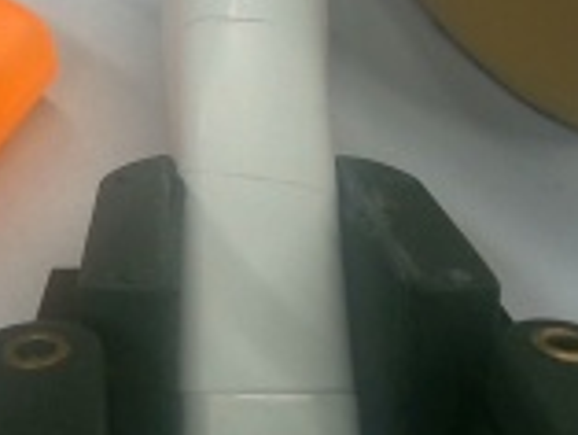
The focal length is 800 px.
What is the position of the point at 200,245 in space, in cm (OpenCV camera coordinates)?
(-0.9, 0.3, 8.1)

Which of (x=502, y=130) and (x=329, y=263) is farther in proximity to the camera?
(x=502, y=130)

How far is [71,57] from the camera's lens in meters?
0.13

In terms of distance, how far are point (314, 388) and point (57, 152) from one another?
0.202 ft

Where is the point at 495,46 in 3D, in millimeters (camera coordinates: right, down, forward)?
(30, -25, 122)

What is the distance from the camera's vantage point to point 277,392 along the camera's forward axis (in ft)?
0.25

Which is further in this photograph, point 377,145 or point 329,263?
point 377,145

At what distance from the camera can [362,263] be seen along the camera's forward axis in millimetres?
80

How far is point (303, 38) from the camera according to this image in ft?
0.30

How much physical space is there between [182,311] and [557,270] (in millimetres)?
63

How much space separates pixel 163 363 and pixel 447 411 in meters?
0.03

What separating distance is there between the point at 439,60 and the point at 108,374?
87 millimetres

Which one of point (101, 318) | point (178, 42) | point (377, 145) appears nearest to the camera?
point (101, 318)

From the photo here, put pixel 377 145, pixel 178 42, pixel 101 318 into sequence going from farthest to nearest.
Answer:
pixel 377 145
pixel 178 42
pixel 101 318

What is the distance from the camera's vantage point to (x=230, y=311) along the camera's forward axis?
7.8 cm

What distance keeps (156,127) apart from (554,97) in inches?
2.34

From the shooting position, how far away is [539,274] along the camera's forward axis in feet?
0.39

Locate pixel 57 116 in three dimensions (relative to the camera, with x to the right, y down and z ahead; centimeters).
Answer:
(-3.6, -1.6, 12.1)

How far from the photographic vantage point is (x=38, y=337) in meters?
0.07

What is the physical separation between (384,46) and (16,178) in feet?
0.21

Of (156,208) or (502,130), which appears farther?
(502,130)

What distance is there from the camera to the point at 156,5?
134 millimetres

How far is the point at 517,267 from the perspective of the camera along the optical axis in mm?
118
